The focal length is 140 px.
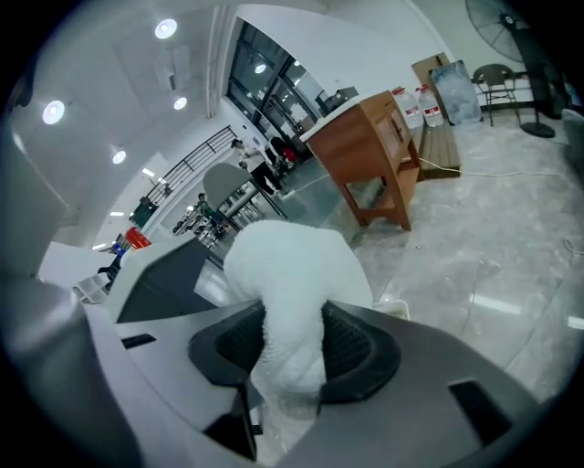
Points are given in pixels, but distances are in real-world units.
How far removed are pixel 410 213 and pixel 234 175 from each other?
1.380 metres

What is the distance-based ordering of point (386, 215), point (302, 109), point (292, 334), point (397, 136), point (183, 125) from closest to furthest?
point (292, 334), point (397, 136), point (386, 215), point (302, 109), point (183, 125)

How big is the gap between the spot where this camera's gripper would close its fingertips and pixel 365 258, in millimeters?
842

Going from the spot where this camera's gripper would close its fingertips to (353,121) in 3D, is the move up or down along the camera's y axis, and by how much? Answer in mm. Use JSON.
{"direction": "up", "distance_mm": 533}

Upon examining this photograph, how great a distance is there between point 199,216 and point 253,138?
392.0cm

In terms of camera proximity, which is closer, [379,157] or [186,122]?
[379,157]

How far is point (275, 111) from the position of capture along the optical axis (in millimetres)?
3613

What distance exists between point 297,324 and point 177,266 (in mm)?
231

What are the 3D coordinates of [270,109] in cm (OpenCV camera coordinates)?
(-79.5, -411.4, 363.2)

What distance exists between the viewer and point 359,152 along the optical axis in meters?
0.576

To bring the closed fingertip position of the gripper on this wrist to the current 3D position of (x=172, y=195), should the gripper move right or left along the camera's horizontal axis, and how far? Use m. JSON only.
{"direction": "left", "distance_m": 4.981}

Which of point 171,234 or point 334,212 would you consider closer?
point 334,212

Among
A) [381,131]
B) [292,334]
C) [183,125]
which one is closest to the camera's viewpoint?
[292,334]

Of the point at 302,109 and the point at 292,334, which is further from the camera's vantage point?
the point at 302,109

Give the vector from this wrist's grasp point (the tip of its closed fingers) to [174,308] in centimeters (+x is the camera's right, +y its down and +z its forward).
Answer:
(-18.2, 6.6, 5.3)

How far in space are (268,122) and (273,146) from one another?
100.7 cm

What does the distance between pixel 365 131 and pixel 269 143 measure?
16.276ft

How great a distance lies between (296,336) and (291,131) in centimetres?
518.0

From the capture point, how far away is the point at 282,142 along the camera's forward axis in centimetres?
441.9

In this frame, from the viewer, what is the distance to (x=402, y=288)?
0.534 m

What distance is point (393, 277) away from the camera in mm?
602

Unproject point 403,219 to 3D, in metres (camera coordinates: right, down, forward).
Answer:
(0.633, -0.075, 0.671)

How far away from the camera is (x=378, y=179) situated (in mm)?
1105

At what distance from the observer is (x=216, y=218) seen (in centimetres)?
488.5

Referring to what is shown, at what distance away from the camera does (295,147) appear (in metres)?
4.473

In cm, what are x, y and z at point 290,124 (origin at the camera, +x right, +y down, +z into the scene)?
(-12.2, -344.4, 372.4)

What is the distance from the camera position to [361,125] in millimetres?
463
